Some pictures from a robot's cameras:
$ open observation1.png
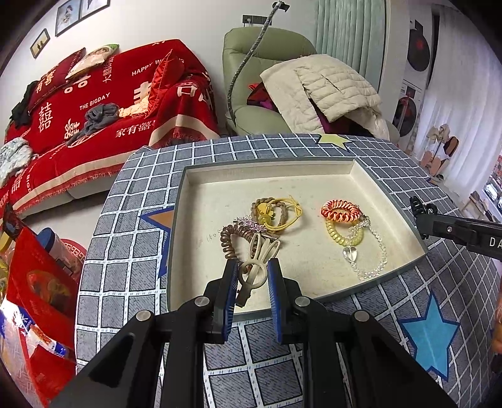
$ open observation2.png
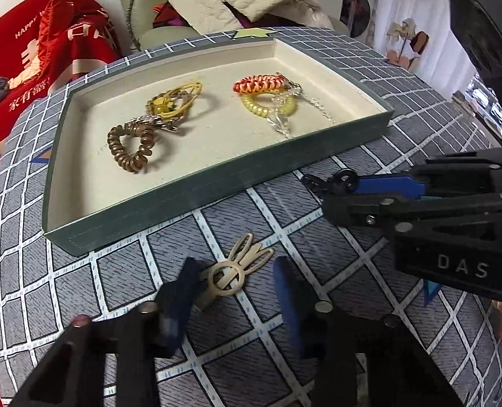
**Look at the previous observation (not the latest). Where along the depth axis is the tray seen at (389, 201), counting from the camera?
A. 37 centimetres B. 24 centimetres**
B.

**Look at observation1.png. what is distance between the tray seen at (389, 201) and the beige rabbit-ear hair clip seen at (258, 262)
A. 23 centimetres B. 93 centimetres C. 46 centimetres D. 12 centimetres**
A.

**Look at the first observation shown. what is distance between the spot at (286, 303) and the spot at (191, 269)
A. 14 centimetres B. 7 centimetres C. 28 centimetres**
A.

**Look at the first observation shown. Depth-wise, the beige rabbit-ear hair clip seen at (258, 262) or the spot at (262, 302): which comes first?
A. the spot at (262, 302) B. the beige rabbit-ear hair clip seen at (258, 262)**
B.

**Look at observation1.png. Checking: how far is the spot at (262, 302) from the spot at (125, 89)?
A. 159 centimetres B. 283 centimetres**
A.

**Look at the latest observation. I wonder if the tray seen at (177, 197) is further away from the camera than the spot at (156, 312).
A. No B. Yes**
B.

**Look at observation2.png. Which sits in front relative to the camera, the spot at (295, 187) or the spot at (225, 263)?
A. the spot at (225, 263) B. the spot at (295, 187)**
A.

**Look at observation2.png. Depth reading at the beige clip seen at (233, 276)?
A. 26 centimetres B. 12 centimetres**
B.

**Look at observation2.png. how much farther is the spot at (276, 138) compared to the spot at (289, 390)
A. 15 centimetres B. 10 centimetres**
B.

